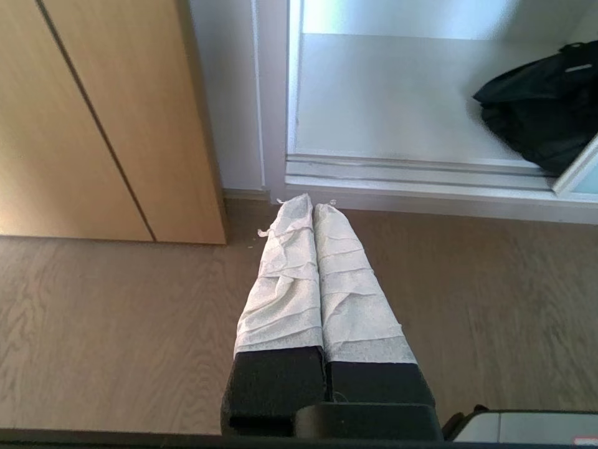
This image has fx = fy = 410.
Quick one: the spot at pixel (195, 193) or the spot at pixel (527, 55), which is farther out from the camera? Answer in JSON.
Answer: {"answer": "spot at pixel (527, 55)"}
Please tell me the depth of the spot at pixel (469, 265) as seen from the camera. (Unit: mm) Answer in JSON.
Answer: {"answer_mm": 910}
I'm trying to tell which is farther from the camera, the spot at pixel (160, 421) or the spot at pixel (99, 288). Answer in JSON.
Answer: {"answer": "spot at pixel (99, 288)"}
